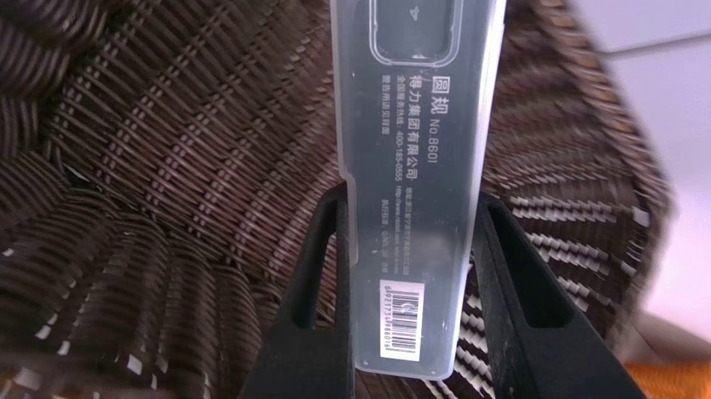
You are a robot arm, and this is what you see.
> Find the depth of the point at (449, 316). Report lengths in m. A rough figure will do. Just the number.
0.15
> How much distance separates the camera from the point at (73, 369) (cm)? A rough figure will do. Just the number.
10
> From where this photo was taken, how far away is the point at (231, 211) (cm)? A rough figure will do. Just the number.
20
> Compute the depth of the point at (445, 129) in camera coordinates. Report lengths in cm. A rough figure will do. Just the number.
13
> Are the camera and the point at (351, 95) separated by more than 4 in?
Yes.
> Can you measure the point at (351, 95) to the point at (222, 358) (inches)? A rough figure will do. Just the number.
4
